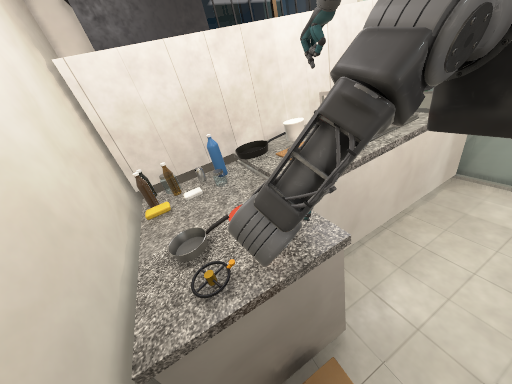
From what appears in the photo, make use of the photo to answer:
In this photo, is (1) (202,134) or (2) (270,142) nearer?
(1) (202,134)

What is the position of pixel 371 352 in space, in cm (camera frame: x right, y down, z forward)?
(64.8, 90.0, 110.8)

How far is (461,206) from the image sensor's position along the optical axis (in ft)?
5.968

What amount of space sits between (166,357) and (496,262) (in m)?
2.051

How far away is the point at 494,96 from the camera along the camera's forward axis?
0.855ft

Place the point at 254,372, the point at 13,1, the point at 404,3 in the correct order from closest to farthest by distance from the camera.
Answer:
the point at 404,3, the point at 254,372, the point at 13,1

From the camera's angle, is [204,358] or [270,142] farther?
[270,142]

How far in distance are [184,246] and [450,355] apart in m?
1.478

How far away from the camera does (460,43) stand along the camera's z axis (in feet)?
0.664

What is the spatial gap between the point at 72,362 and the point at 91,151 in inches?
45.47

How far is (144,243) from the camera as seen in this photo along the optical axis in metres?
1.077

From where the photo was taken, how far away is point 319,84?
2053 millimetres

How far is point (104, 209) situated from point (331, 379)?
1352 millimetres

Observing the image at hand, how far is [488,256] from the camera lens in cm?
139.3

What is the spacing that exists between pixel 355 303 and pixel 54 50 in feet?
9.141

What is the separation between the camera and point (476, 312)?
1147 mm

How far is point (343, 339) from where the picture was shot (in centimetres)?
118.8

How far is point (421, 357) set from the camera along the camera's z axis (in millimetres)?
1044

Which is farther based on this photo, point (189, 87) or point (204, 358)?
point (189, 87)

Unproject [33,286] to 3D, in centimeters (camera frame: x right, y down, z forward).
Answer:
(-54.1, 23.0, 48.1)

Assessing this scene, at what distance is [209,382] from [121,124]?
5.269 ft

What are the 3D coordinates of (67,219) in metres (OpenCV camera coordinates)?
(-0.683, 0.100, 0.716)

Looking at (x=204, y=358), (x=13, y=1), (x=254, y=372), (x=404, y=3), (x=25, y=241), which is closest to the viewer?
(x=404, y=3)
